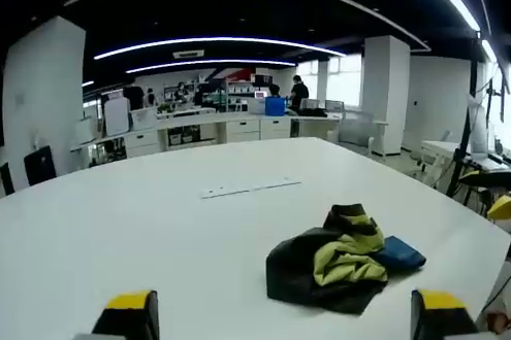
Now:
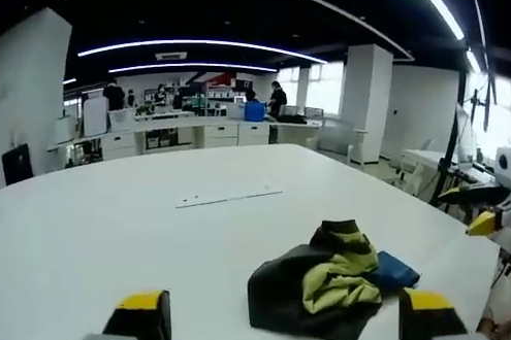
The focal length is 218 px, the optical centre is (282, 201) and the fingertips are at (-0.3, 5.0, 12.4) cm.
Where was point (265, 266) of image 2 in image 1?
[281, 245]
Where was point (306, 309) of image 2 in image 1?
[316, 282]
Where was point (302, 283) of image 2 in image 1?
[314, 259]
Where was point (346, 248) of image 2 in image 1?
[354, 230]
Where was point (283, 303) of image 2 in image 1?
[296, 277]
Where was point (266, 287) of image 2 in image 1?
[282, 263]
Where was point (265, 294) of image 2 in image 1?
[281, 269]
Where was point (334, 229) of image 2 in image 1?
[344, 212]
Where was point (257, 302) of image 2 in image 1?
[274, 276]
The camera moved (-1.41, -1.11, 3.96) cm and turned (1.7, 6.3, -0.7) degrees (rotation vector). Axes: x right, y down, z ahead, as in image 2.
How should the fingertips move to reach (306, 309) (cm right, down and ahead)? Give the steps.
Match in image 1: (316, 282)
Lens distortion: too large to triangulate
Depth by eye ≈ 23.3 cm
Right of the camera ≈ 2.8 cm
Down from the camera ≈ 12.7 cm
From the fingertips = (right, down, depth) − fingertips = (2.8, 12.7, 23.3) − (-0.3, 5.0, 12.4) = (3.1, 7.7, 10.9) cm
Between the fingers? no
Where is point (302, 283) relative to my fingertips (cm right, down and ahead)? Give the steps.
Match in image 1: (314, 259)
Lens distortion: too large to triangulate
Depth by eye ≈ 25.3 cm
Right of the camera ≈ 2.5 cm
Down from the camera ≈ 10.1 cm
From the fingertips = (right, down, depth) − fingertips = (2.5, 10.1, 25.3) − (-0.3, 5.0, 12.4) = (2.8, 5.1, 12.9) cm
Between the fingers? no
